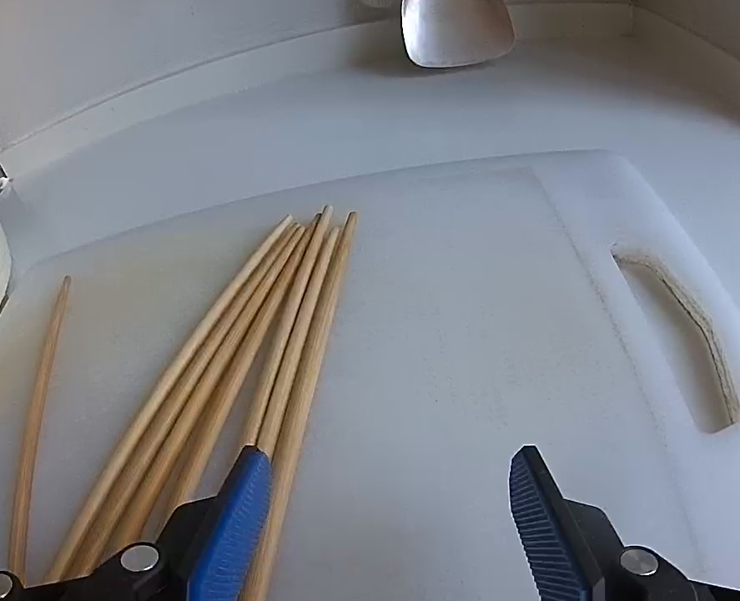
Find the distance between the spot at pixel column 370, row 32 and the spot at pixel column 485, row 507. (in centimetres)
approx. 44.9 centimetres
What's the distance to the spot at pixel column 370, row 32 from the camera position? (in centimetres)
approx. 45.1 centimetres
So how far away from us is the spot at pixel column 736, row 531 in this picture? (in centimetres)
approx. 11.4 centimetres
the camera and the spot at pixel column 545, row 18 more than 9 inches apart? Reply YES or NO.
YES
